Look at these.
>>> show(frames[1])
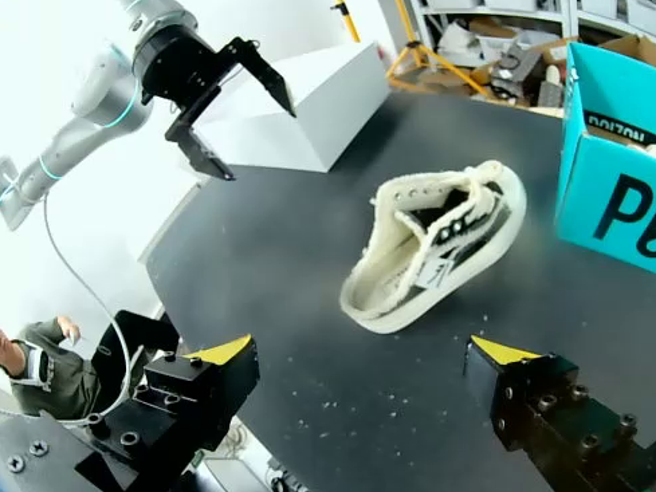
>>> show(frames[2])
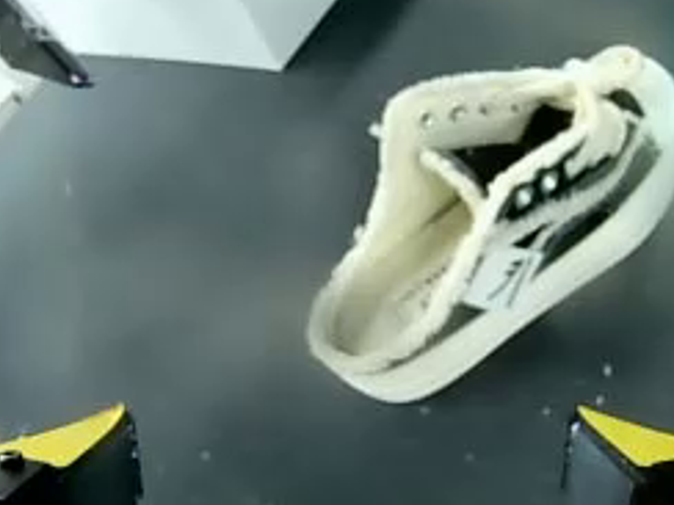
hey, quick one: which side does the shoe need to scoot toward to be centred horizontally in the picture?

left

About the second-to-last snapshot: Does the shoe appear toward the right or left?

right

